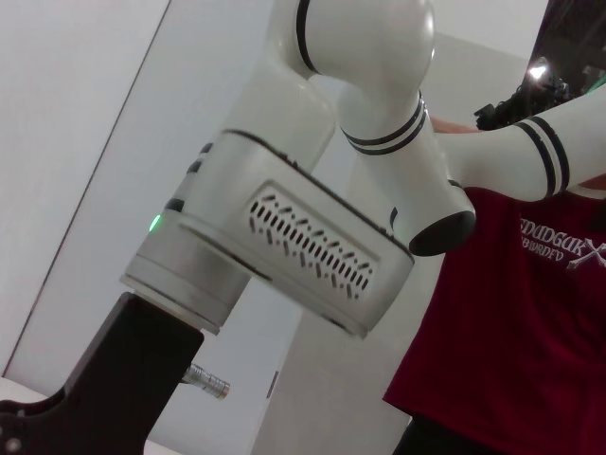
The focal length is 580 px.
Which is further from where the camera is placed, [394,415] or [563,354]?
[394,415]

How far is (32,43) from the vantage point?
28.02 inches

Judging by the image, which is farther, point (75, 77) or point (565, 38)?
point (565, 38)

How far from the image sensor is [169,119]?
0.96 metres

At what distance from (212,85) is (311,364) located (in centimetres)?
114.2

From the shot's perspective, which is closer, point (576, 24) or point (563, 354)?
point (563, 354)

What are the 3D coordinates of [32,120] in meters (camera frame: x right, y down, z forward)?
(-0.344, -0.142, 0.759)

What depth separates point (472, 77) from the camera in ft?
6.70

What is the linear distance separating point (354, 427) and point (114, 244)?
1190mm

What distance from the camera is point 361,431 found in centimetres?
183.1

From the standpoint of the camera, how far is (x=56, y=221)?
2.904 ft

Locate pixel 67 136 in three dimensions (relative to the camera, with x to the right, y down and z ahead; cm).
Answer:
(-33.1, -13.6, 84.0)

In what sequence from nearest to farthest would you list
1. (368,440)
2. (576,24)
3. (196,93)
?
(196,93) < (368,440) < (576,24)

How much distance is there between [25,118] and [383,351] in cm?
139.3

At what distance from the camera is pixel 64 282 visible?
911 mm

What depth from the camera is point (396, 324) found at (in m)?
1.88

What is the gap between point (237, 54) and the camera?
3.201ft

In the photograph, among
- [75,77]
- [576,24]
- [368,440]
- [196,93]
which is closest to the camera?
[75,77]

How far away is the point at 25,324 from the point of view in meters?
0.90

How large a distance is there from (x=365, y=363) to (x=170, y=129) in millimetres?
1169

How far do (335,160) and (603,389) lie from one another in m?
0.52

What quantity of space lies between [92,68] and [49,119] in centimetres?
10.8

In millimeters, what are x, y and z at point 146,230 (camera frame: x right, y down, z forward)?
(-241, 1, 928)
